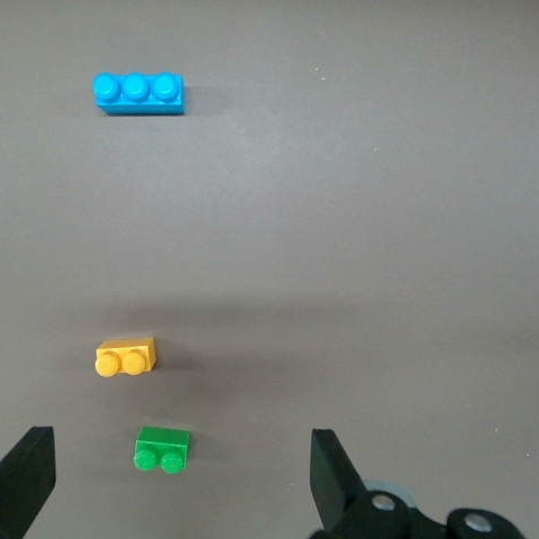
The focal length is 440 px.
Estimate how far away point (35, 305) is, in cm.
54.4
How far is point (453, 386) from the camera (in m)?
0.54
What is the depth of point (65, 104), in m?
0.51
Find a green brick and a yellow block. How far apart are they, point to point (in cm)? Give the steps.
Green brick: at (160, 446), depth ~ 52.4 cm
Yellow block: at (133, 356), depth ~ 49.6 cm
Gap in the image plane ~ 11.7 cm
Depth gap = 52.4 - 49.6 = 2.8 cm
Distance = sqrt(gap in the image plane**2 + depth gap**2) = sqrt(11.7**2 + 2.8**2) = 12.0 cm
